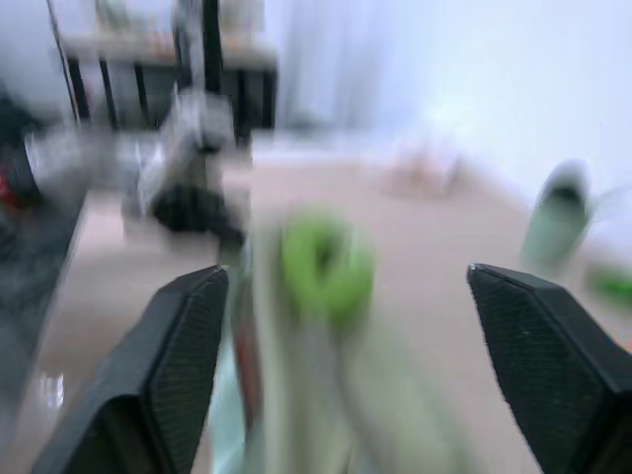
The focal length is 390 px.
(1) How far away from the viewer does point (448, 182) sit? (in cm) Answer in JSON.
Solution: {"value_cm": 71.3}
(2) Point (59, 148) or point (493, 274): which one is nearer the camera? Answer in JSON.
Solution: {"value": "point (493, 274)"}
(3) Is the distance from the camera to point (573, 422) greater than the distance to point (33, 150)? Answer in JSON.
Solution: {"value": false}
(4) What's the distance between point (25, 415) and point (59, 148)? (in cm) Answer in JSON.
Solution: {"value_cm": 22.2}
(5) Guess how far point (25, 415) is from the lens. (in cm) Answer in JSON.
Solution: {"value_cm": 28.9}
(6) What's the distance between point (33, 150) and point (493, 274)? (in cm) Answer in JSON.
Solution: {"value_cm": 39.9}
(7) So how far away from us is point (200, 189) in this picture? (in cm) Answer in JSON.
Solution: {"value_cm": 33.9}
